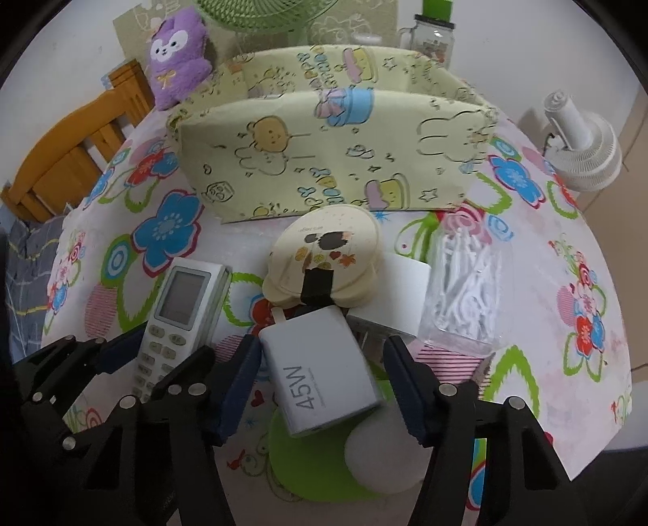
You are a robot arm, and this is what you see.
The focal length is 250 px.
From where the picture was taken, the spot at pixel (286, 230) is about seventeen centimetres away.
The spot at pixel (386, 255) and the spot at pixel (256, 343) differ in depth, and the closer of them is the spot at pixel (256, 343).
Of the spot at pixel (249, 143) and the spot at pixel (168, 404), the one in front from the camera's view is the spot at pixel (168, 404).
